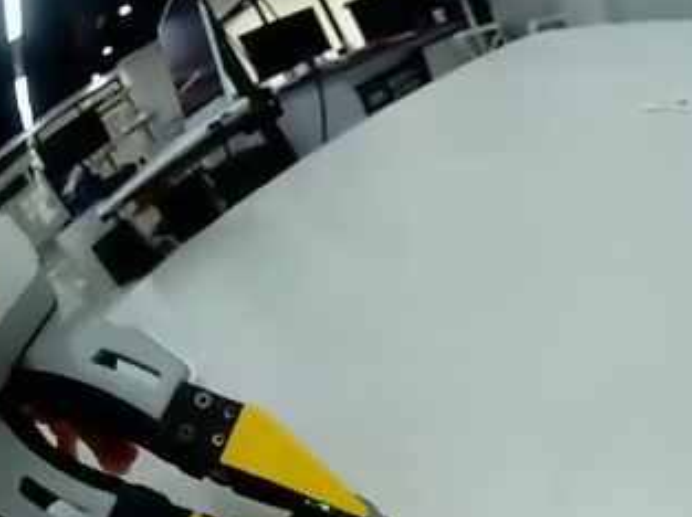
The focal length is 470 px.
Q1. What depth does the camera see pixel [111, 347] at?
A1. Roughly 13.9 centimetres

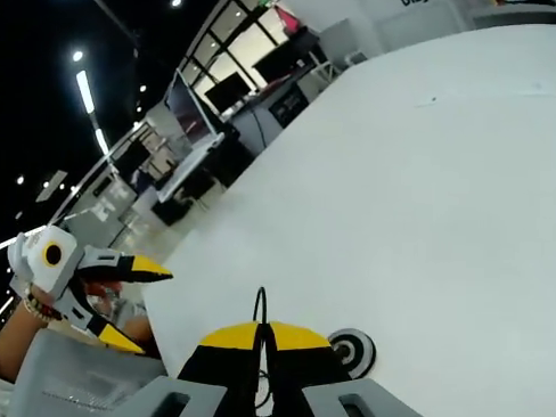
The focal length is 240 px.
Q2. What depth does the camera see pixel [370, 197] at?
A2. Roughly 27.9 centimetres

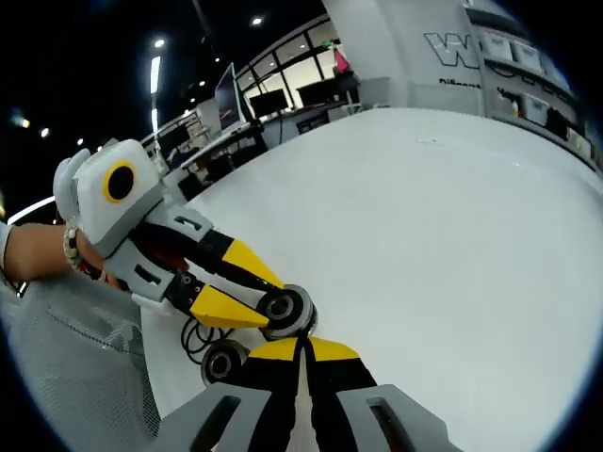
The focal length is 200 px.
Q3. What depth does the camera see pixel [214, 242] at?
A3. Roughly 13.1 centimetres

